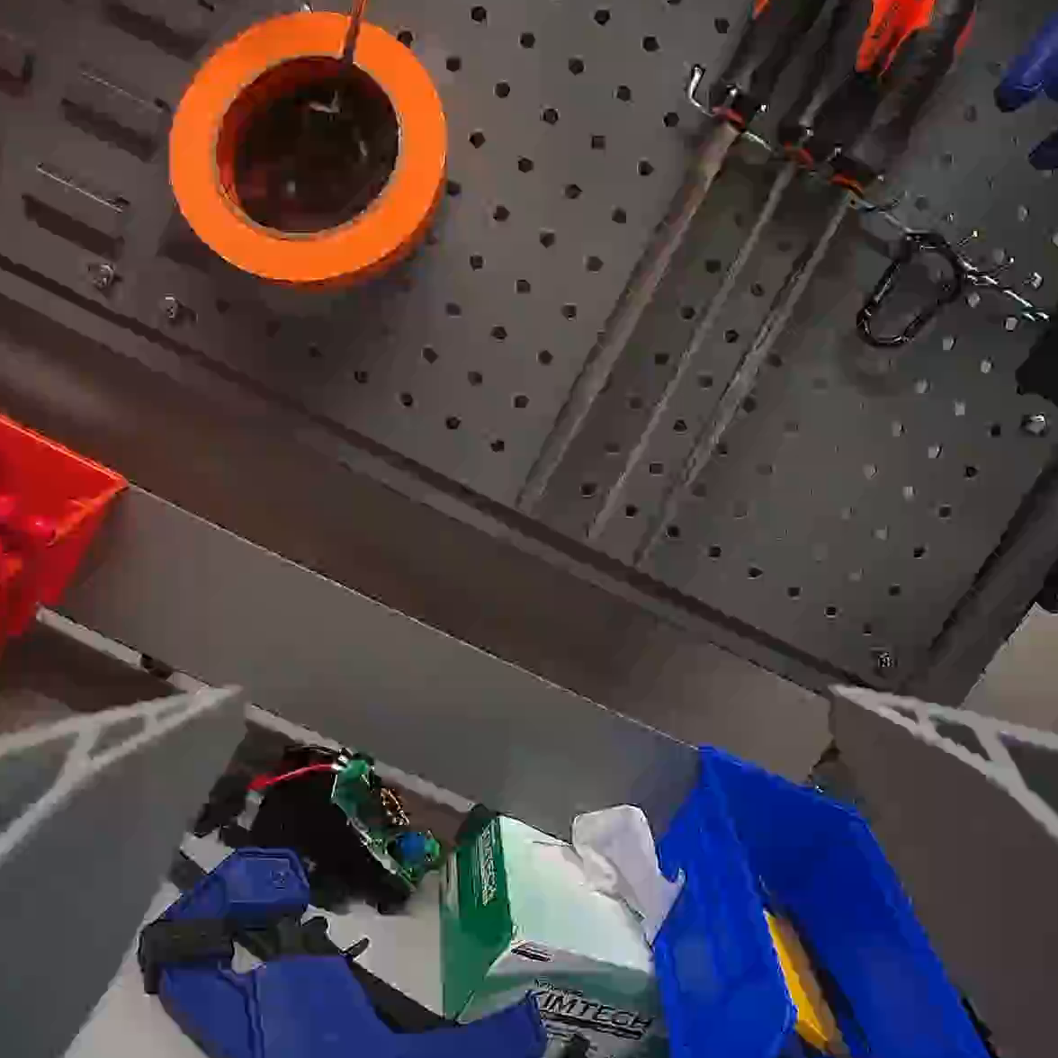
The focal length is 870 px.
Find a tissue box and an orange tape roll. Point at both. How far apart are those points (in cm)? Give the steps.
Tissue box: pixel (525, 927), depth ~ 39.3 cm
Orange tape roll: pixel (302, 159), depth ~ 37.8 cm
Offset across the image ~ 36.2 cm
Depth offset = 39.3 - 37.8 = 1.5 cm
Distance = sqrt(offset across the image**2 + depth offset**2) = sqrt(36.2**2 + 1.5**2) = 36.2 cm
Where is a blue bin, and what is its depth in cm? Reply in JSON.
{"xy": [846, 915], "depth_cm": 43.0}
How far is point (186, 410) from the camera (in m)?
0.442
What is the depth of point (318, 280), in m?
0.365
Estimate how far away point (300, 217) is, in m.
0.376
